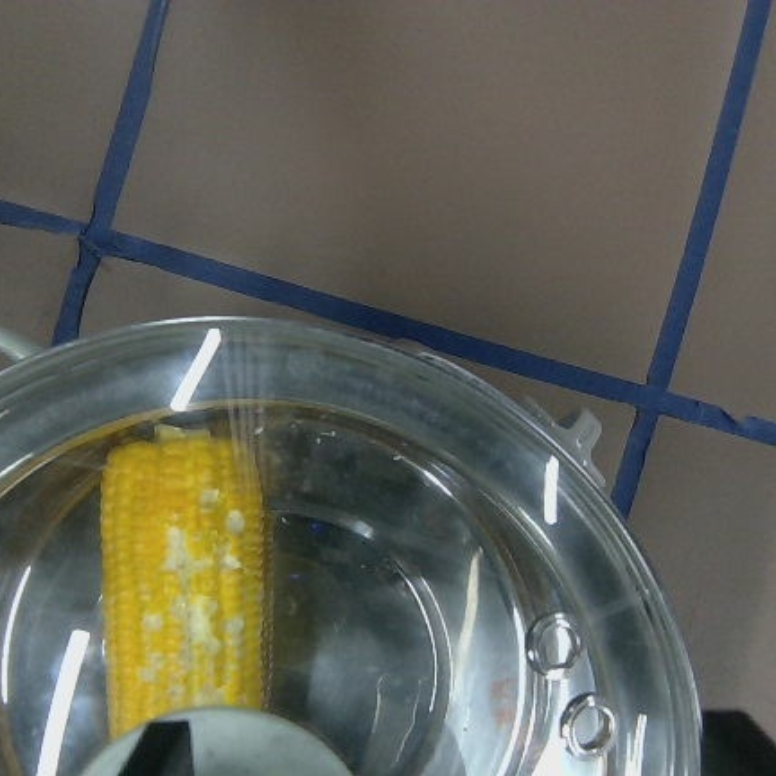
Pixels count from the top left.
up-down alignment to the corn at pixel column 182, row 507, tool frame = up 1 inch
axial distance tip to the corn at pixel column 182, row 507 = 3 inches
the corn at pixel column 182, row 507 side relative to gripper (left/right) = left
